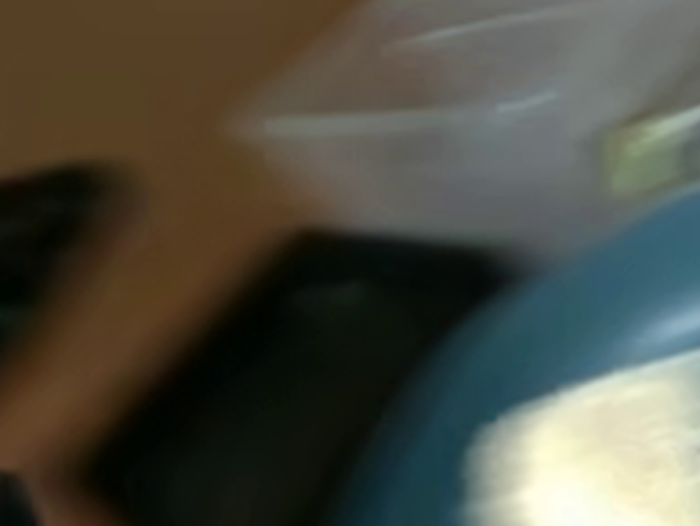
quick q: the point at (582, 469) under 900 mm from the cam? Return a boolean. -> true
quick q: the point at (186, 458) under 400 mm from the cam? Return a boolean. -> false
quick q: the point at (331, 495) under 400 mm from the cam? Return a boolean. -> false
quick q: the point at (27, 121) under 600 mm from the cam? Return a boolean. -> false
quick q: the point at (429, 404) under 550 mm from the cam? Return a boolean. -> true
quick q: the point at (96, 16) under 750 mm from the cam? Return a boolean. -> false
